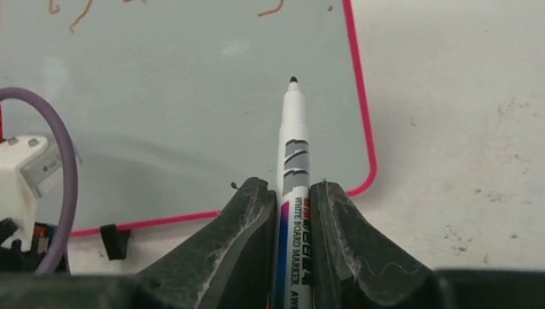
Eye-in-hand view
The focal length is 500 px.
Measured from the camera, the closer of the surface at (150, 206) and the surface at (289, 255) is the surface at (289, 255).
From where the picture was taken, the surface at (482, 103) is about 17.9 inches away.
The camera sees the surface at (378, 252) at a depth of 3.5 inches.
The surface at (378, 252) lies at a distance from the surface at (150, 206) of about 14.5 inches.
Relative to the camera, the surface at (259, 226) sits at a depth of 4.0 inches.
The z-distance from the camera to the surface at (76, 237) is 18.7 inches.
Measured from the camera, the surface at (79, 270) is 17.9 inches away.
